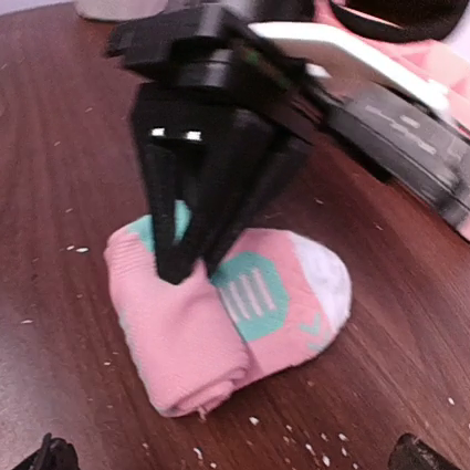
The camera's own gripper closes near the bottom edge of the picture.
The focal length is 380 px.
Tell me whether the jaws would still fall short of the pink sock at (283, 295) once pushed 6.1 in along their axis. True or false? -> False
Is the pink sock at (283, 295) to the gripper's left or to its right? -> It's right for the pink sock at (283, 295).
